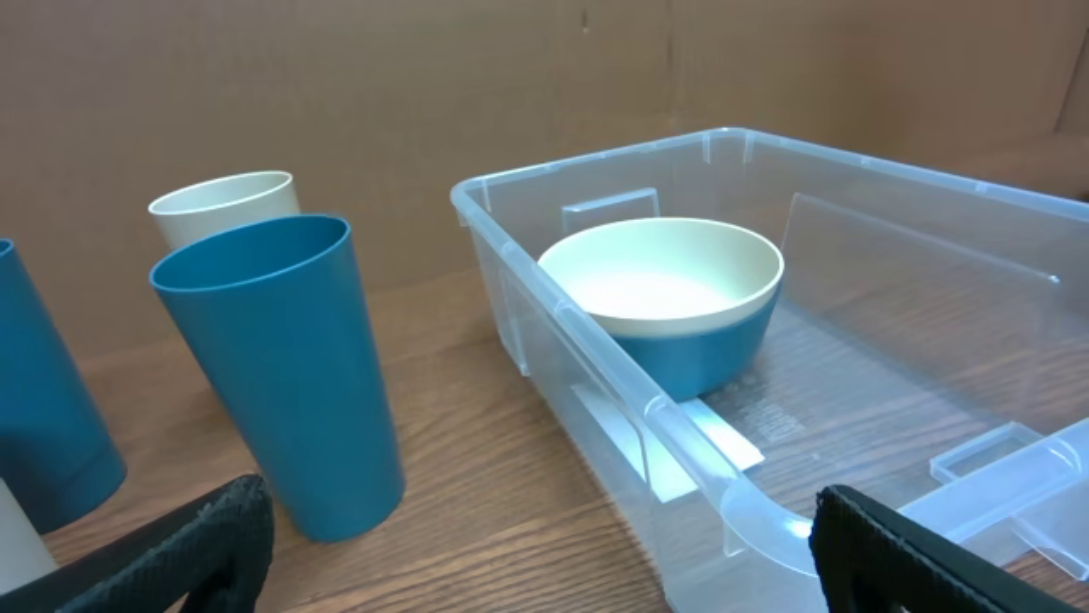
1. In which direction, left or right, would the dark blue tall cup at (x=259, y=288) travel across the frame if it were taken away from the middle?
left
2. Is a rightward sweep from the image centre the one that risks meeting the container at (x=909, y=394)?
yes
